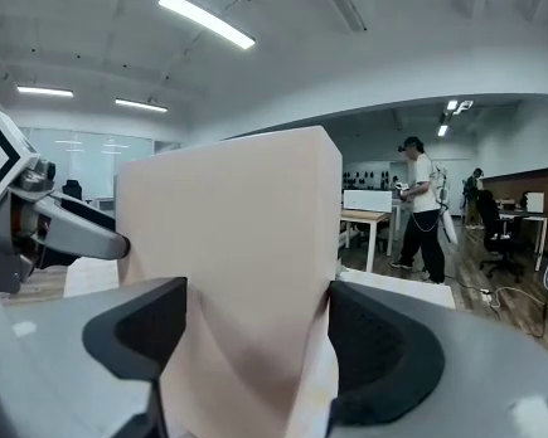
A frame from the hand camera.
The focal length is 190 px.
Operator: How far from the camera would you say pixel x=284, y=137 is? Give it in meters. Answer in JSON.
Robot: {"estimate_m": 0.07}
Operator: Given pixel x=163, y=87 and pixel x=417, y=200, return the one closer to the camera. Answer in JSON.
Robot: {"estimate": "pixel x=417, y=200"}
Operator: What distance separates pixel x=333, y=32 from the camera? Give it in meters. Answer in JSON.
Robot: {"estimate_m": 2.02}
Operator: Quick one: depth of pixel x=316, y=30? Give it in meters. Answer in JSON.
Robot: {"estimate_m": 2.09}
Operator: How far does the camera sit from pixel x=164, y=24? Give it in meters. Answer in JSON.
Robot: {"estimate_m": 1.74}
Operator: Tell me how far into the scene pixel x=182, y=106 sits, measured from the camera. Give it in meters. Answer in JSON.
Robot: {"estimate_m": 4.67}
Operator: If I drew a straight line from pixel x=316, y=30 to pixel x=182, y=106, how long would it be? Give it in meters. Answer in JSON.
Robot: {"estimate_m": 4.37}
